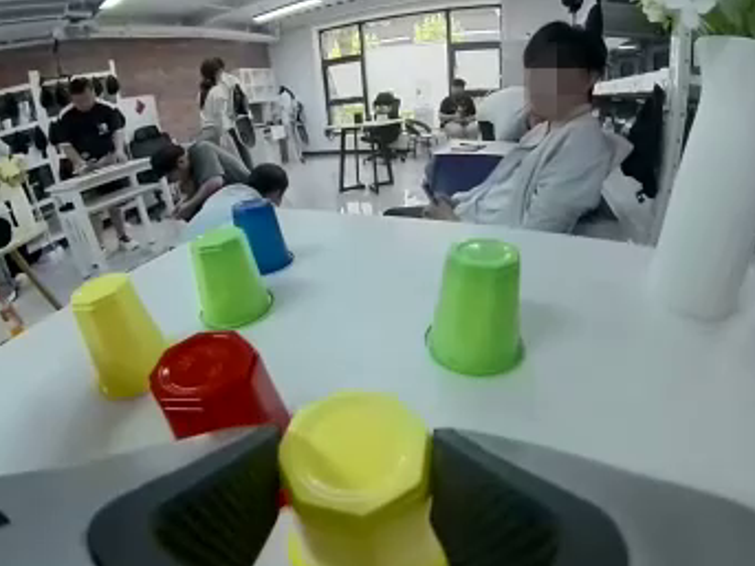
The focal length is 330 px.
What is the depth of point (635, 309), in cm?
24.4
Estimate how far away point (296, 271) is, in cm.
36.8
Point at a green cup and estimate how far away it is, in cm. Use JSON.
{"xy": [474, 338], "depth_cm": 20.2}
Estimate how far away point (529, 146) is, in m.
0.89
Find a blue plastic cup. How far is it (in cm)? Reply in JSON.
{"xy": [254, 216], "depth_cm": 35.3}
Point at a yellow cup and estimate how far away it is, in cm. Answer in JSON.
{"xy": [362, 545], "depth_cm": 8.9}
